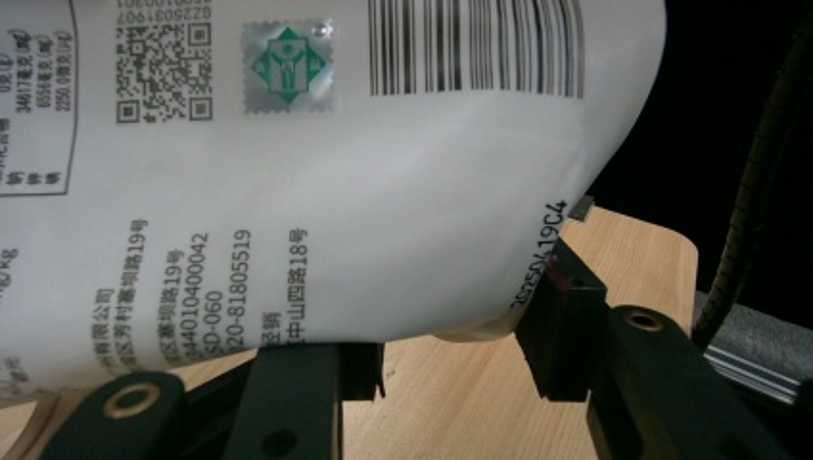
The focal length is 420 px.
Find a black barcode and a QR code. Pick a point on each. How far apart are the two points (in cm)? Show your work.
Black barcode: pixel (449, 45), depth ~ 6.2 cm
QR code: pixel (162, 52), depth ~ 6.2 cm
Difference in the image plane ~ 4.3 cm
Depth difference = 6.2 - 6.2 = 0.0 cm
Distance = sqrt(difference in the image plane**2 + depth difference**2) = sqrt(4.3**2 + 0.0**2) = 4.3 cm
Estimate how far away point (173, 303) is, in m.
0.06
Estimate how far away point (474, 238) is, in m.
0.06
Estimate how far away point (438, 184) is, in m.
0.06
